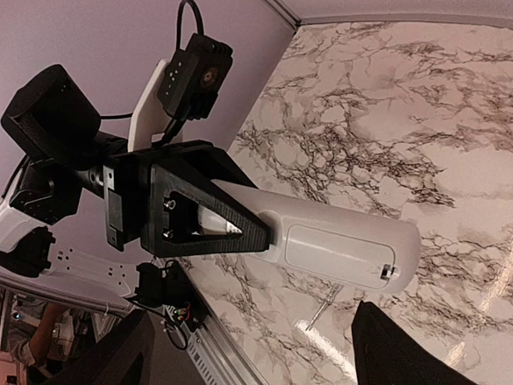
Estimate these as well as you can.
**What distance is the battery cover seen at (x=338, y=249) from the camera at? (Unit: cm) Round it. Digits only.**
15

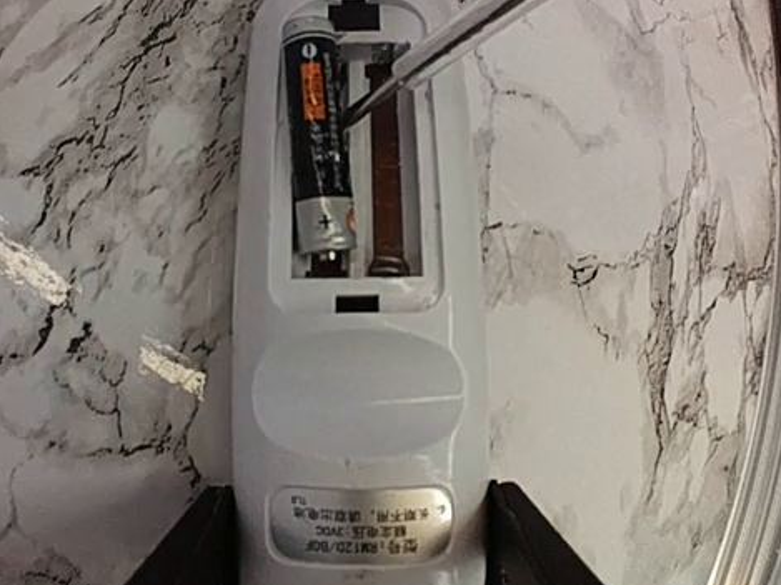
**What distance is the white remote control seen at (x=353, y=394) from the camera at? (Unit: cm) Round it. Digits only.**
8

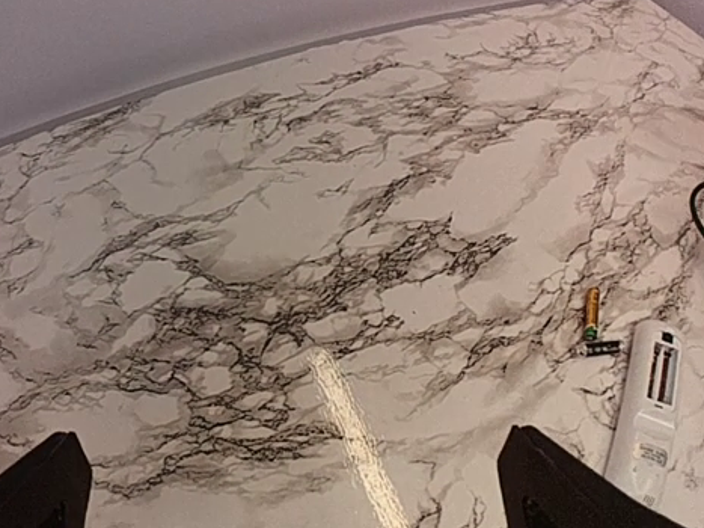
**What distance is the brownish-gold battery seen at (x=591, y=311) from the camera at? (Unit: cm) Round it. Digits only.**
32

